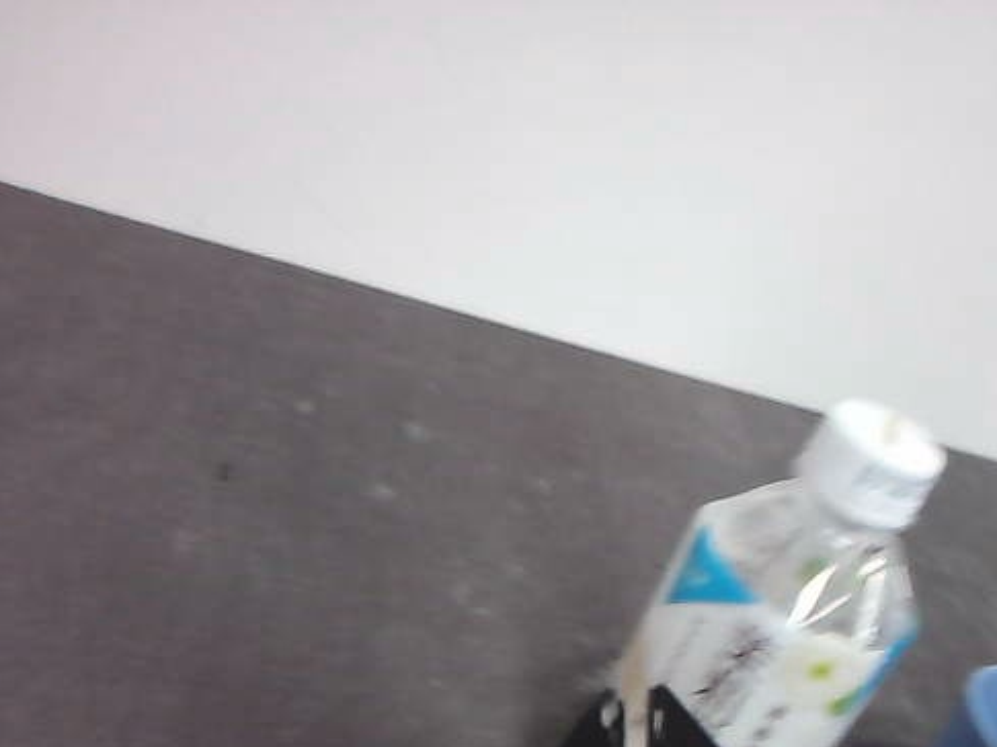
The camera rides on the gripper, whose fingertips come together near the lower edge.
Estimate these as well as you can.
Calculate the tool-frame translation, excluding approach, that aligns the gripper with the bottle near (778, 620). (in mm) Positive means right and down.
[32, 34]
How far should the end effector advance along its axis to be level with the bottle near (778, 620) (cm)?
9.0
